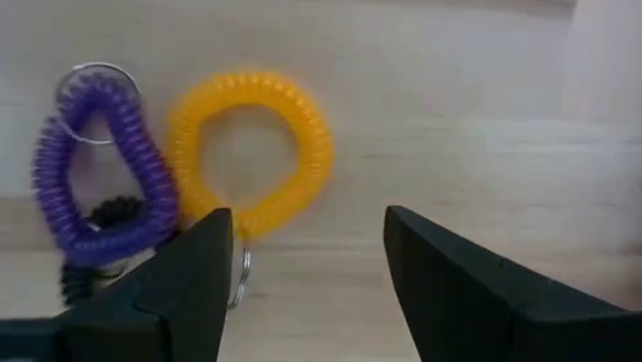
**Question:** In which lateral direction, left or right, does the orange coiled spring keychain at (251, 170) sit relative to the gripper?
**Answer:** Left.

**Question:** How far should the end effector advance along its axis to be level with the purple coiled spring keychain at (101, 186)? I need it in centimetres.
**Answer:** ~2.7 cm.

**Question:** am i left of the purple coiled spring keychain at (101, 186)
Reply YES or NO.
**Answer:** NO.

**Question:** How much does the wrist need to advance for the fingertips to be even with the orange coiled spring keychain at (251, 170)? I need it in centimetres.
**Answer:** ~2.7 cm.

